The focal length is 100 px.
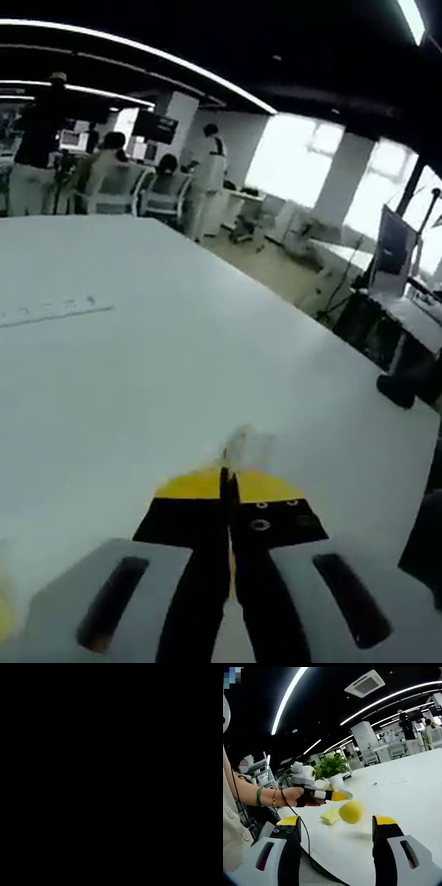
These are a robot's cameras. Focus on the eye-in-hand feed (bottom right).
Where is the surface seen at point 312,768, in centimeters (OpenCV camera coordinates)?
(-6.9, -2.8, 31.9)

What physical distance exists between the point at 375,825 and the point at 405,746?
11.202 feet

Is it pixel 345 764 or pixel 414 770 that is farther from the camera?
pixel 345 764

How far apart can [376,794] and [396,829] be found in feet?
1.595

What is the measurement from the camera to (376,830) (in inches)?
3.01

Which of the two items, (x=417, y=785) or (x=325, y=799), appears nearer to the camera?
(x=325, y=799)

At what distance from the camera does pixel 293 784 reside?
0.305 meters

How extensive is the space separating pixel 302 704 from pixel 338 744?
3775 mm

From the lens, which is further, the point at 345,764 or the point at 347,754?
the point at 347,754

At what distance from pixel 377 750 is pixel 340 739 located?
3.096 meters

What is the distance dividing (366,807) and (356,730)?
574.0 cm

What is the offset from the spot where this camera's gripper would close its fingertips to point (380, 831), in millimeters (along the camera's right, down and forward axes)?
(27, -2, -58)

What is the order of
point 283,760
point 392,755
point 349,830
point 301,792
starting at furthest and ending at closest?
point 283,760, point 392,755, point 349,830, point 301,792

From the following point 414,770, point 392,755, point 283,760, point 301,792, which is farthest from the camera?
point 283,760

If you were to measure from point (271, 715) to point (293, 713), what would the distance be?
2.247 feet

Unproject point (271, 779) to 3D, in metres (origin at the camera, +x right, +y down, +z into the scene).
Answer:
(-1.534, 0.069, 2.099)

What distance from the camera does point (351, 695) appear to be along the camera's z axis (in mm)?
2194

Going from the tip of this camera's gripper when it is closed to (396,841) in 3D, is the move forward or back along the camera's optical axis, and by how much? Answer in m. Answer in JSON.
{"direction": "back", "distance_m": 0.080}

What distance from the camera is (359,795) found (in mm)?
611

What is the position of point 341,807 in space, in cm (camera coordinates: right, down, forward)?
(2.7, 9.7, 29.1)

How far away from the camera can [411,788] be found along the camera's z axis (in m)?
0.367

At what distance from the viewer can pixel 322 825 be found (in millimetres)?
459

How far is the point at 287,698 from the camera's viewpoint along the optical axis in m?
1.317

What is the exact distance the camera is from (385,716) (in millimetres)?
4588

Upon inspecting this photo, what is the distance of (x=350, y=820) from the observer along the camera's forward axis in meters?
0.269

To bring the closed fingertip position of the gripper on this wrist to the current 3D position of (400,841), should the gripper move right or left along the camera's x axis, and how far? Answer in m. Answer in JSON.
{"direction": "right", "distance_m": 0.034}

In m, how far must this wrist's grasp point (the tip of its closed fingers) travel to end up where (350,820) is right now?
0.168
